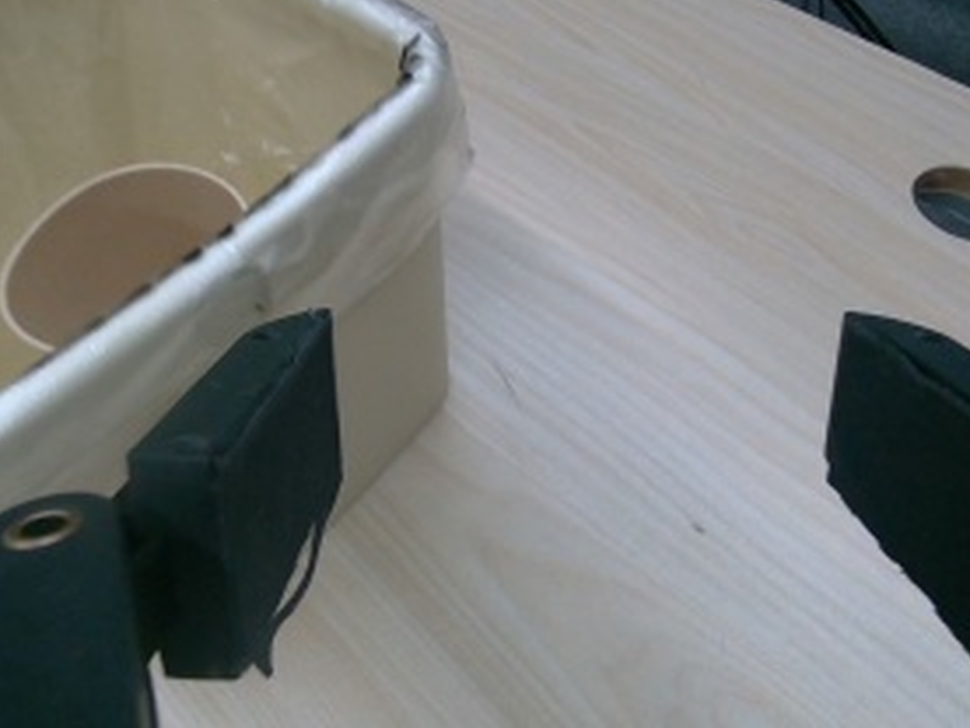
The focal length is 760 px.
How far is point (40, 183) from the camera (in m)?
0.267
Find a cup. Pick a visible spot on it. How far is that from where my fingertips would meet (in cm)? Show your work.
Where the fingertips would meet: pixel (577, 351), depth ~ 11.2 cm
Cup: pixel (117, 246), depth ~ 24.0 cm
Ahead = object depth - fingertip depth = 24.0 - 11.2 = 12.8 cm
Right of the fingertips ~ -13.5 cm
Down from the fingertips ~ -2.6 cm
Total distance = sqrt(ahead**2 + right**2 + down**2) = sqrt(12.8**2 + (-13.5)**2 + (-2.6)**2) = 18.8 cm
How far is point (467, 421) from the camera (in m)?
0.291
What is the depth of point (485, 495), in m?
0.274
